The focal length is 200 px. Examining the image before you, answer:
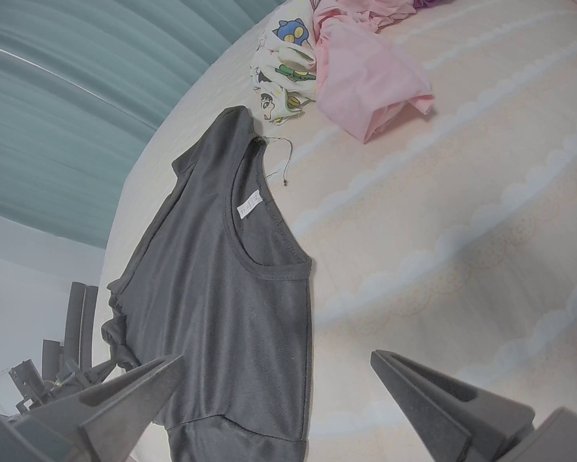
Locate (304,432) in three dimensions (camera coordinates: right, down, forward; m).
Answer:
(0.015, 0.139, 0.102)

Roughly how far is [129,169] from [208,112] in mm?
1490

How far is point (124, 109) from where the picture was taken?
3.439ft

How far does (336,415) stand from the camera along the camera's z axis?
0.335ft

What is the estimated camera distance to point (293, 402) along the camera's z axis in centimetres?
11.5

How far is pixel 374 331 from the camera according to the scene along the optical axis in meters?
0.115

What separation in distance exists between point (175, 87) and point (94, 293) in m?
2.073

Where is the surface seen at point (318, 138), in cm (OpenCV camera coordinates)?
(3.2, -9.6, 20.6)

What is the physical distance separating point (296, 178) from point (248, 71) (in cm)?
41.7

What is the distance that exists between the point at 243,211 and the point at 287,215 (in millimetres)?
58

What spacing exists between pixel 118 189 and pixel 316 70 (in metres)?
2.046

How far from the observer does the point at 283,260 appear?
169 mm

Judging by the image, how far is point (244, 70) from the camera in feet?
1.487

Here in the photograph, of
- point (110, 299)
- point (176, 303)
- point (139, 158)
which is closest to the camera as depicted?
point (176, 303)

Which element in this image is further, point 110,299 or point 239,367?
point 110,299

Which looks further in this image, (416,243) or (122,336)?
(122,336)

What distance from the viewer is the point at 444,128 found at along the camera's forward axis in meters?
0.135

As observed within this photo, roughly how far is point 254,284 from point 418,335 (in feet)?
0.438

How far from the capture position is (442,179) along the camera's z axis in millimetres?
125

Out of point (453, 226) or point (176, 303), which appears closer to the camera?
point (453, 226)

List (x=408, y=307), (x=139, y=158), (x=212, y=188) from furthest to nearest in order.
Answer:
(x=139, y=158) > (x=212, y=188) > (x=408, y=307)

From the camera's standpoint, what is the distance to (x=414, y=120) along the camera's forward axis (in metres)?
0.152

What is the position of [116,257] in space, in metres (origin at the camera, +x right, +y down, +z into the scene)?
(-0.619, 0.081, 0.585)
